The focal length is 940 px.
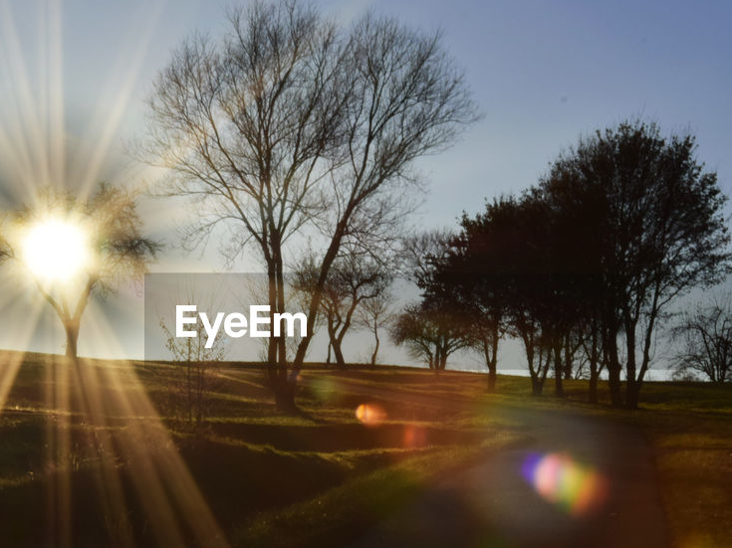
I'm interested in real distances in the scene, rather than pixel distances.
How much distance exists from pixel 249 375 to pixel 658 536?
45957 mm

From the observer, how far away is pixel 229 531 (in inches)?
464

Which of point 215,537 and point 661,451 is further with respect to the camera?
point 661,451

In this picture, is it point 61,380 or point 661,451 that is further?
point 61,380

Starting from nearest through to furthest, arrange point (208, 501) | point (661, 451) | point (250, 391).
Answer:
point (208, 501)
point (661, 451)
point (250, 391)

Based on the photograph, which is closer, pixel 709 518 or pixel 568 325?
pixel 709 518

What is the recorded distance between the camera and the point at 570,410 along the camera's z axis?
38153 mm

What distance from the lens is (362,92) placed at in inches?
1323

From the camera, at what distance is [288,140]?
108ft

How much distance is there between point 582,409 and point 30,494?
3017 cm

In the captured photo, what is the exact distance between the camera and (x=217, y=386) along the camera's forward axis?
42.2m

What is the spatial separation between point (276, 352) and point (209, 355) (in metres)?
18.9

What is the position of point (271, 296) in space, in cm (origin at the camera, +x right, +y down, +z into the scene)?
(-341, 83, 3363)

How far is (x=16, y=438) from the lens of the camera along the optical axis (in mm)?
16905

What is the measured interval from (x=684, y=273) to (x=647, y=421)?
34.5ft

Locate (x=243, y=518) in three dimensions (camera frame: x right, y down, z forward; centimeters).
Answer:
(-170, 340, 1282)

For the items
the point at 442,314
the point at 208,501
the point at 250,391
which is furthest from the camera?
the point at 442,314

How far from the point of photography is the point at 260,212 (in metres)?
33.6

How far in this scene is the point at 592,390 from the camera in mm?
45811

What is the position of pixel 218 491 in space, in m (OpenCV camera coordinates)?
(-2.22, 3.29, 13.95)

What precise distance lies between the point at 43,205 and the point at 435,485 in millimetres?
47052

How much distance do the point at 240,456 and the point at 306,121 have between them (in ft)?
62.5

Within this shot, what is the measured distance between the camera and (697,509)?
1260 centimetres
